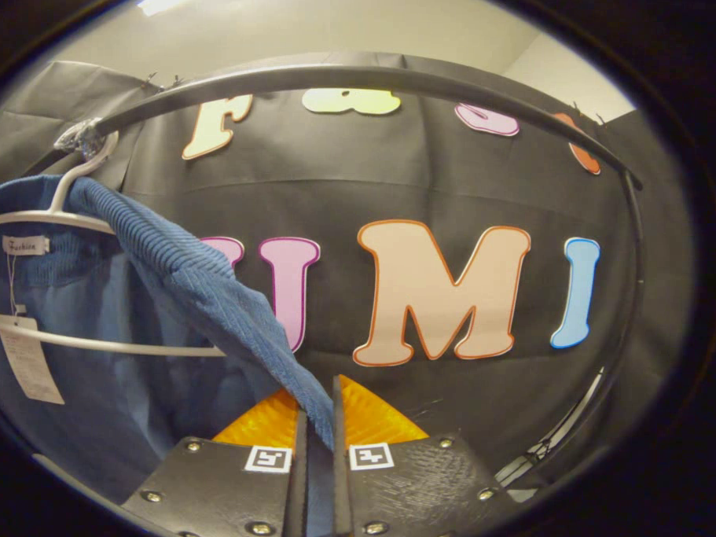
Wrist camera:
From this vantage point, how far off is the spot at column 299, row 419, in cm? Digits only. 8.1
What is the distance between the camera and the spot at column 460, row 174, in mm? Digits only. 459
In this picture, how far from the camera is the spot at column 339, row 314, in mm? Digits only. 436
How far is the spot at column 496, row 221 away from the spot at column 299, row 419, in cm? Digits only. 50.1
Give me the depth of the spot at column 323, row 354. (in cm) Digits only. 43.5
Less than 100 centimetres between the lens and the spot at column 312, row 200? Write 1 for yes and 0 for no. 1
